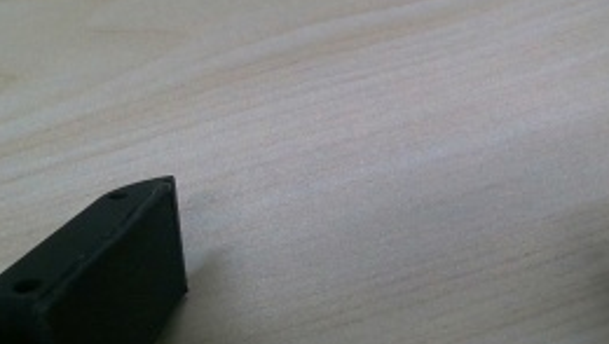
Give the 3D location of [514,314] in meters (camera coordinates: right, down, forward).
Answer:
(0.041, 0.028, 0.095)

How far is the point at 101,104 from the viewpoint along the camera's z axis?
12.8 centimetres

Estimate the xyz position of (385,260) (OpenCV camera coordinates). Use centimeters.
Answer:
(1.7, 1.8, 10.3)

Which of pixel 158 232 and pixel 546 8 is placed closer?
pixel 158 232

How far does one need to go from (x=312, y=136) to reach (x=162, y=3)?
5.9 centimetres

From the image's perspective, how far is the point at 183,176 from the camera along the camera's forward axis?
0.117m

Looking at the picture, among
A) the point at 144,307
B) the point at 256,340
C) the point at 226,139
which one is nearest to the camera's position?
the point at 144,307

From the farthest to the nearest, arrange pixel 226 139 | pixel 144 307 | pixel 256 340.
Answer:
1. pixel 226 139
2. pixel 256 340
3. pixel 144 307

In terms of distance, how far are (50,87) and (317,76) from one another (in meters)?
0.065

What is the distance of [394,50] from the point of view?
0.127 metres

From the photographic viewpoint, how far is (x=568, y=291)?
0.314 ft

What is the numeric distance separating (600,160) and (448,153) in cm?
3.4

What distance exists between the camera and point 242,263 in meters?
0.106

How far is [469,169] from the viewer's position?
0.360 ft

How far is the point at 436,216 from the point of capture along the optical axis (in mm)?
106

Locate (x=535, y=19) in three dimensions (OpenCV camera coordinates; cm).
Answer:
(6.0, -4.0, 12.6)

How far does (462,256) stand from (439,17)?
0.065 meters

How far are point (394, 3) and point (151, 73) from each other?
65mm

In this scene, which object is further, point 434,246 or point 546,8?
point 546,8

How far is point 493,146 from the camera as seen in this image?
4.39 inches

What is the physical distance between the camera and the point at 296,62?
5.04 inches

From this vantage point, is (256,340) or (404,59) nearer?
(256,340)
